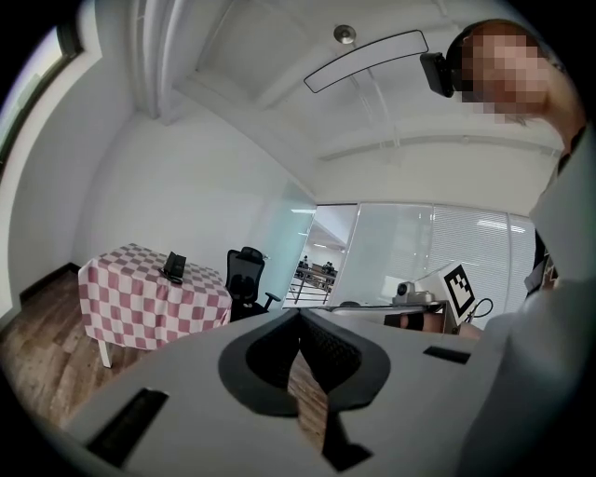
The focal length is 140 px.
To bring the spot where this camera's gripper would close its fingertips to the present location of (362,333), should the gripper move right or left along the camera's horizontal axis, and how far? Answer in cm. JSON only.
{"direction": "right", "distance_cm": 2.5}

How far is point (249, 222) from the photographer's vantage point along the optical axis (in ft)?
6.60

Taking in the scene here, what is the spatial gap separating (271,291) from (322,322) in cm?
251.7

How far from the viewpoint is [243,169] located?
182.7cm

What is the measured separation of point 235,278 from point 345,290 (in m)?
1.54

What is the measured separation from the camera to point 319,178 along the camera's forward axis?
3032mm

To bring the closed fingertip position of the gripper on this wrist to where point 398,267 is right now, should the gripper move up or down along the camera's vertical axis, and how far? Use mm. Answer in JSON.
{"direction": "down", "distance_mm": 314}

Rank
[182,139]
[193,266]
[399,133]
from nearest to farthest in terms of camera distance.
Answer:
[193,266]
[182,139]
[399,133]

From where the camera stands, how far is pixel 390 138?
1.88 metres

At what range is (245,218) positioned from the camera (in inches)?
77.39

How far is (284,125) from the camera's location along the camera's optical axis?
226.1cm

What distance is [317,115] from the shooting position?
6.534 feet

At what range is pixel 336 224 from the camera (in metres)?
3.02

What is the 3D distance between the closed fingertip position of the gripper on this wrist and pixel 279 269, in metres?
2.44

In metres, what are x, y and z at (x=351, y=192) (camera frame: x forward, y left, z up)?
(2.414, -0.965, 0.875)

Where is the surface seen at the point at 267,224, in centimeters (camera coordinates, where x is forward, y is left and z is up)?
(223.1, 50.2, 24.4)

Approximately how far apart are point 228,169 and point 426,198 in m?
2.80

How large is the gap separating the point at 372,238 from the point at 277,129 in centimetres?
252.1

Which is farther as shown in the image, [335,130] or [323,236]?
[323,236]

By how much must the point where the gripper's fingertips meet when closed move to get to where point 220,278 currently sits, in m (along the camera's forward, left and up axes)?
(0.956, 0.664, -0.265)

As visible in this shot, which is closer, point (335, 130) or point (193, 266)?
point (193, 266)

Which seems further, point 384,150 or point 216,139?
point 384,150

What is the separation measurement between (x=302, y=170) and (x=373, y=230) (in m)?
1.89

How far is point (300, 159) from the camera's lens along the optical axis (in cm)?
273.0

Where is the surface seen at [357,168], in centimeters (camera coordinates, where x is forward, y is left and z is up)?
(247.5, -114.5, 141.6)

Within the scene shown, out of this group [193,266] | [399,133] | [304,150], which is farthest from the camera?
[304,150]

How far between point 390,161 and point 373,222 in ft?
3.98
